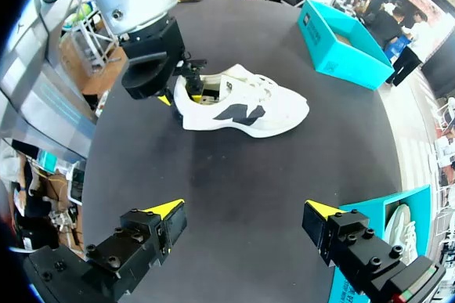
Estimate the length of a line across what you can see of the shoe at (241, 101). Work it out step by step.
True size ≈ 12.3 cm
Edge pixels: (238, 128), (245, 69)
Apparent size = sqrt((245 - 238)^2 + (128 - 69)^2) = 59 px
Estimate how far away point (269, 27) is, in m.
0.534
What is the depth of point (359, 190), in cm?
34.7
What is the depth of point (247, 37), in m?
0.490
